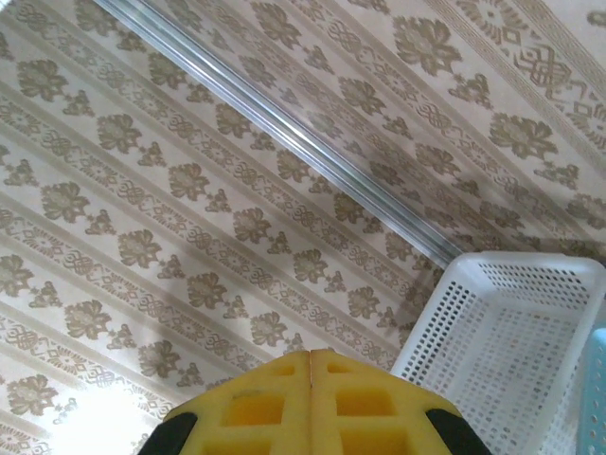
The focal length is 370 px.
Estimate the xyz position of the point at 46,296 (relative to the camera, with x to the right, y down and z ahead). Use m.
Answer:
(-0.417, 0.111, 0.589)

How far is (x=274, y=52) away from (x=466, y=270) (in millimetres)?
466

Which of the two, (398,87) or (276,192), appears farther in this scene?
(276,192)

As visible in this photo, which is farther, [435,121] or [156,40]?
[156,40]

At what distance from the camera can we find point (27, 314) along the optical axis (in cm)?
58.2

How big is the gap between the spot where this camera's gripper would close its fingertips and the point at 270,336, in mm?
623

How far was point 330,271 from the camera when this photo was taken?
71.9 centimetres

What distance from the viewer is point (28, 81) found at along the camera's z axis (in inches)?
22.62

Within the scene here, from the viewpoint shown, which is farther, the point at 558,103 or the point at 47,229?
the point at 47,229

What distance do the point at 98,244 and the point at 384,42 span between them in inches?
20.92

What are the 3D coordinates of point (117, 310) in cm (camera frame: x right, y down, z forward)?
(-31.7, 14.0, 61.9)

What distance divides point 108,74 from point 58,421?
575mm

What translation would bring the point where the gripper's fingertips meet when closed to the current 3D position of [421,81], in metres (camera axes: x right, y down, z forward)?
(0.120, -0.188, 0.292)

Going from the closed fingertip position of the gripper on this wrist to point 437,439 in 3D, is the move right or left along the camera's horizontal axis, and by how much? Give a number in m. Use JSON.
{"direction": "right", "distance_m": 0.019}

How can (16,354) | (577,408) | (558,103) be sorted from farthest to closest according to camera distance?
(16,354) → (577,408) → (558,103)

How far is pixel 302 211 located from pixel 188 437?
649 mm

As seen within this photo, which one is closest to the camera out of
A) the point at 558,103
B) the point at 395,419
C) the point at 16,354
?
the point at 395,419

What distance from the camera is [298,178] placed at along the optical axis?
69.8cm

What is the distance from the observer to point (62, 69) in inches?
23.13

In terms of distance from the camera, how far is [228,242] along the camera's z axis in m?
0.667

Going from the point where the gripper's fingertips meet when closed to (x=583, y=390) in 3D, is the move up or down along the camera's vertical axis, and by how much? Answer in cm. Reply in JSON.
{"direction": "down", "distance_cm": 13.4}

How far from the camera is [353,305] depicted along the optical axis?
2.407ft

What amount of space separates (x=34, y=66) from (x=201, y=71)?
10.03 inches

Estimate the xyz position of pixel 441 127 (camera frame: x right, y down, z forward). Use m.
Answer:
(0.161, -0.118, 0.435)

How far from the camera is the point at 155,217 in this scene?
633 millimetres

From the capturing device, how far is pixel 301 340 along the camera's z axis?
0.707m

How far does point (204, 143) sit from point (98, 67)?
20.5 centimetres
